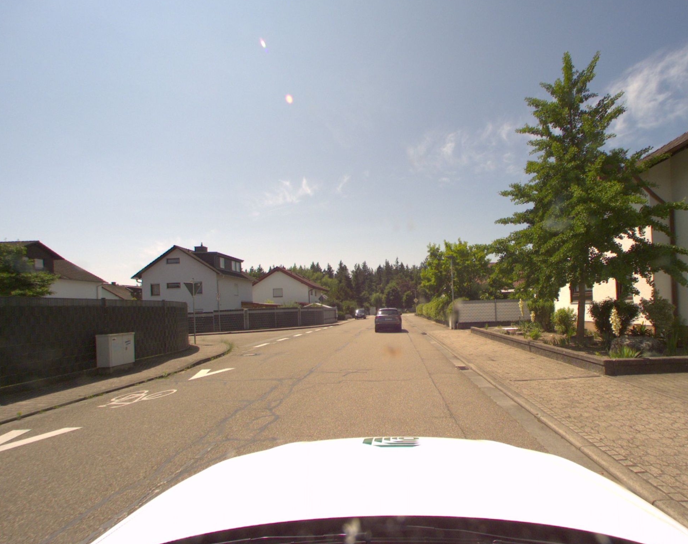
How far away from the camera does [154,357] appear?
39.2 ft

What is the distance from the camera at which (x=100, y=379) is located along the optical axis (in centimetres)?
903

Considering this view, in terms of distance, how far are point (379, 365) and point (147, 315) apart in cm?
782

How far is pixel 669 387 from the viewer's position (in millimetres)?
4881

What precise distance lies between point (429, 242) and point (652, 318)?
19016 mm

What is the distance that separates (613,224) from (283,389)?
1045 cm

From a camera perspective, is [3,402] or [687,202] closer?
[3,402]

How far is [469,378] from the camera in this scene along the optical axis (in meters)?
6.87

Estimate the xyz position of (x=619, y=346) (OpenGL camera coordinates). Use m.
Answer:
(5.78, -1.51, -6.44)

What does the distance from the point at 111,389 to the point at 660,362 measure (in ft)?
37.5

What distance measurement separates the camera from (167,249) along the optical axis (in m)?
37.8

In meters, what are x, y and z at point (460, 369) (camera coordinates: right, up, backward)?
(2.95, -2.40, -8.20)

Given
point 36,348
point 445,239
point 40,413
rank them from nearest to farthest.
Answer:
point 40,413, point 36,348, point 445,239

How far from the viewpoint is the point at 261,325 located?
32.6m

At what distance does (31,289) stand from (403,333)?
2089 centimetres

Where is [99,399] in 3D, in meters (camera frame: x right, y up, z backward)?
(-4.54, -2.39, -6.89)

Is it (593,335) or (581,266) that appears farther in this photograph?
(593,335)

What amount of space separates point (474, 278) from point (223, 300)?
2632 centimetres

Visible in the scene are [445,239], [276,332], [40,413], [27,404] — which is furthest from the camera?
[445,239]

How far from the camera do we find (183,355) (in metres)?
12.5

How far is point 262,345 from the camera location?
16357 mm

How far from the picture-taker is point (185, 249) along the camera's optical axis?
3910 centimetres

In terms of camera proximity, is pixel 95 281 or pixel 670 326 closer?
pixel 670 326
